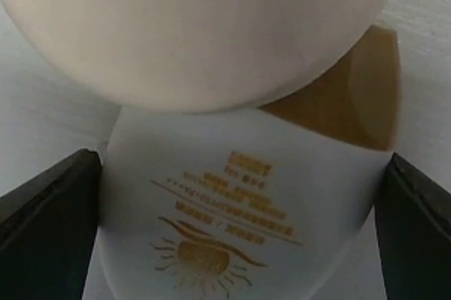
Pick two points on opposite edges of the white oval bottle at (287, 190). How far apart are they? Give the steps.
Physical size ~ 6.9 cm
Endpoints: (103, 251), (388, 158)
Size in the image = sqrt((388 - 103)**2 + (251 - 158)**2) = 300 px
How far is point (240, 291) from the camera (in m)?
0.133
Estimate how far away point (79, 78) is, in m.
0.116
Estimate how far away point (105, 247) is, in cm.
13.9
